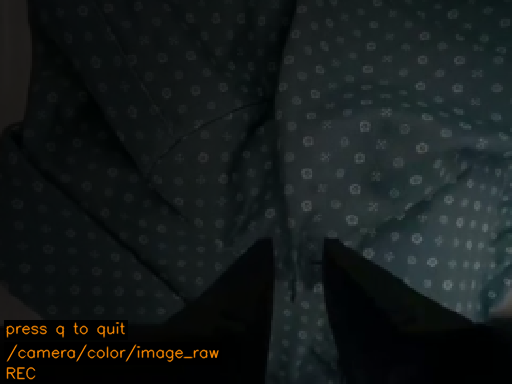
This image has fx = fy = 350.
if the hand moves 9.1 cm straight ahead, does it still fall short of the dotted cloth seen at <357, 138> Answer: No
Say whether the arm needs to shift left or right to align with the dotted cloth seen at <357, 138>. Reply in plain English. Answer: Right!
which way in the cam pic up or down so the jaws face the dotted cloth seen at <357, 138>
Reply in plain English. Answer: It's up.
